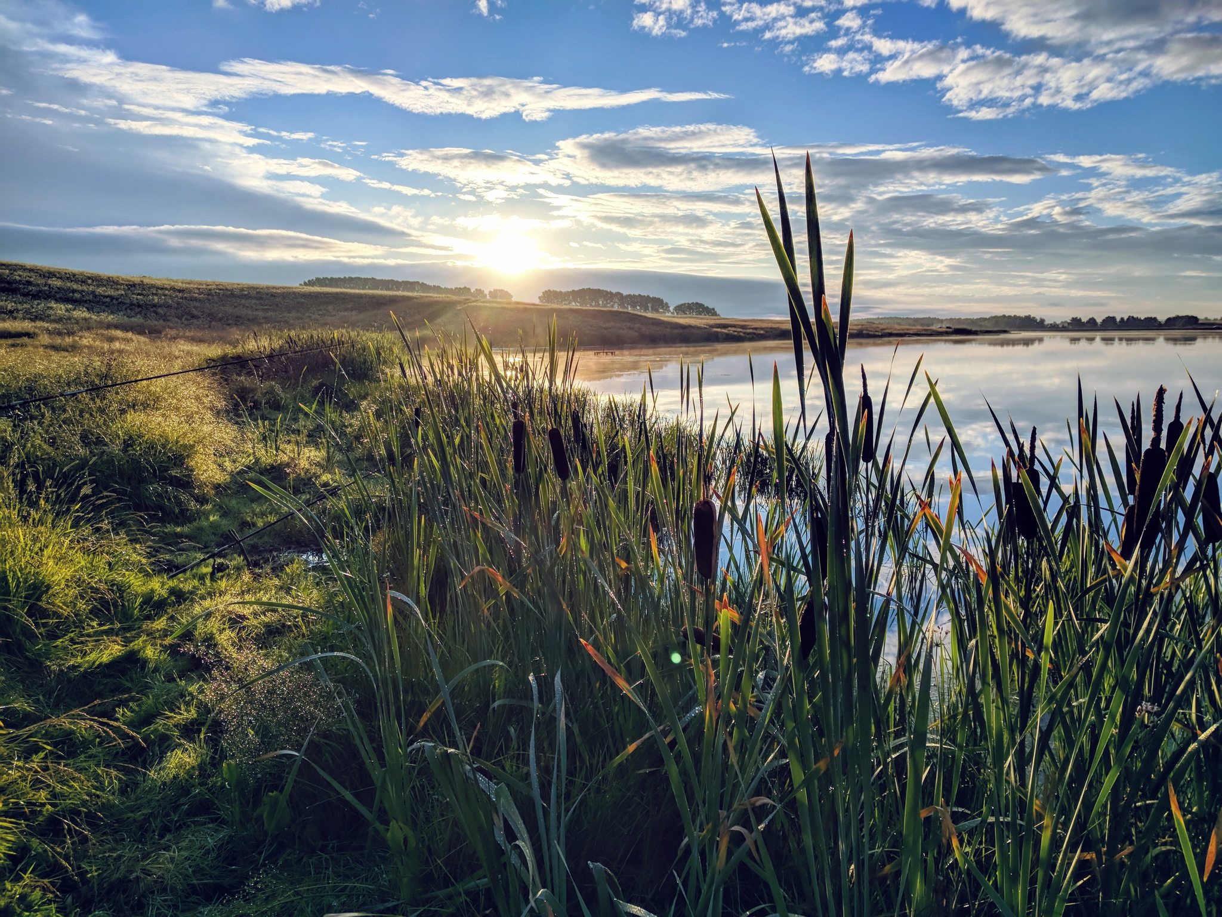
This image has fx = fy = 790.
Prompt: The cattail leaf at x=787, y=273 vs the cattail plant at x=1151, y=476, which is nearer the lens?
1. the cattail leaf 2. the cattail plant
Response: 1.

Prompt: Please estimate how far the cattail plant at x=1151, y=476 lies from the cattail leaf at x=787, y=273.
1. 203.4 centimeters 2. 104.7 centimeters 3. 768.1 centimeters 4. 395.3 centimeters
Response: 2.

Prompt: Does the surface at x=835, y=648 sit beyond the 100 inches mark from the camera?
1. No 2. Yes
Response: 1.

